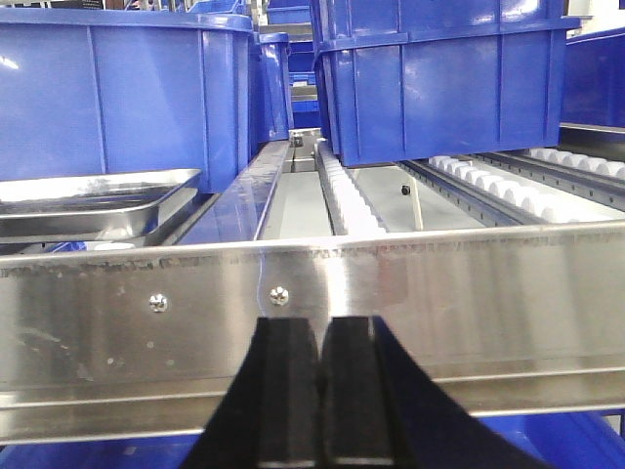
Question: is pixel x=500, y=57 closer than 30 centimeters to the camera
Return a boolean.
Answer: false

Question: Report the depth value at pixel x=301, y=337. Report lengths in centimetres. Just the number.
Answer: 10.2

Question: Can you tell how far pixel x=33, y=143 is from the camera, in centimetres? Just the number.
Answer: 45.5

Question: From the camera, how far is pixel x=25, y=173, in centimetres? Just the number.
Answer: 46.0

Question: Quick one: how much further out is pixel x=563, y=63 than pixel x=160, y=181, in centimetres? Just the number.
Answer: 20.9

Question: If I'm looking through this camera, how far away is pixel x=210, y=161, in centimetres? Just the number.
Answer: 49.7

Question: Pixel x=301, y=337 is how far from pixel x=160, y=181, in centimetres? Just the number.
Answer: 38.4

